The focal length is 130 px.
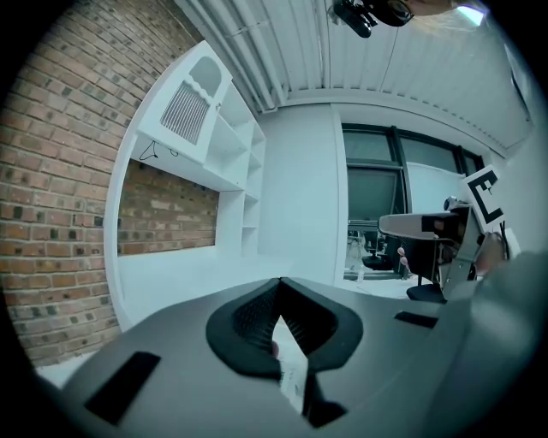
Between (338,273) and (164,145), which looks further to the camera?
(338,273)

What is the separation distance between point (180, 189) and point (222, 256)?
0.53 meters

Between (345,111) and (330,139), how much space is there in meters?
0.61

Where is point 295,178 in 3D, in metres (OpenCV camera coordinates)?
(0.217, -0.422, 1.332)

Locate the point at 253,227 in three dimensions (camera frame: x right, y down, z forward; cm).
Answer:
(-18.2, 7.5, 104.0)

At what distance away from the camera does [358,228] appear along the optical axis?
1.40 meters

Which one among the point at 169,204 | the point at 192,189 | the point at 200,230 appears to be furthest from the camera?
the point at 200,230

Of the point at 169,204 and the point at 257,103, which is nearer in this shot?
the point at 169,204

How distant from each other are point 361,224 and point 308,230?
28.71 inches

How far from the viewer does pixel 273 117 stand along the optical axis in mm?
1466

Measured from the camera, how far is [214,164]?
33.66 inches

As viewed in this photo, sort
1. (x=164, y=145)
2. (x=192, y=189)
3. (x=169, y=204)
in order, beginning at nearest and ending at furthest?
(x=164, y=145) → (x=169, y=204) → (x=192, y=189)

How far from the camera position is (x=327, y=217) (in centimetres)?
124.4

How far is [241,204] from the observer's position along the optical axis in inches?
34.21

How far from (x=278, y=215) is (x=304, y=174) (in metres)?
0.52

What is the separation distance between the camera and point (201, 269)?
605mm

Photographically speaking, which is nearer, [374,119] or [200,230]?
[200,230]

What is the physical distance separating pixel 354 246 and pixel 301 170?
1.17m

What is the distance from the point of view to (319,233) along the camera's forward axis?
124.5 centimetres

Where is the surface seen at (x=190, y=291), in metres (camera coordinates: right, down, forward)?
(-0.301, 0.261, 0.374)

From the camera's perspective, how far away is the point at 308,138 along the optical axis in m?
1.35

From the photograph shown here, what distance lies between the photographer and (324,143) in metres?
1.31

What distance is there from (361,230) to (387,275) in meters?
0.72
